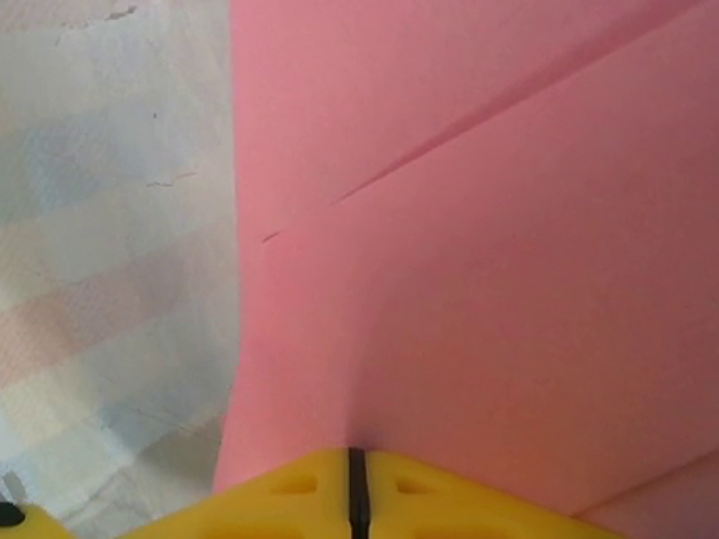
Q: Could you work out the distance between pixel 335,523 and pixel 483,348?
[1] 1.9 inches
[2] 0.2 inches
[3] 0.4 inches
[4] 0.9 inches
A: 4
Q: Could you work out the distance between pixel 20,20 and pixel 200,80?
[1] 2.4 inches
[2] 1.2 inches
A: 1
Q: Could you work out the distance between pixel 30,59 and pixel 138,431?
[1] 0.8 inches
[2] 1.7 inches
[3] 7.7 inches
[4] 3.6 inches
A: 4
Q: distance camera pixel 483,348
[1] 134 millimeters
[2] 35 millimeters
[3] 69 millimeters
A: 3
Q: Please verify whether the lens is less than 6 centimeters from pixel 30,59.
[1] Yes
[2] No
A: 2
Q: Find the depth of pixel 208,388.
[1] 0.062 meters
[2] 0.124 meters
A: 2
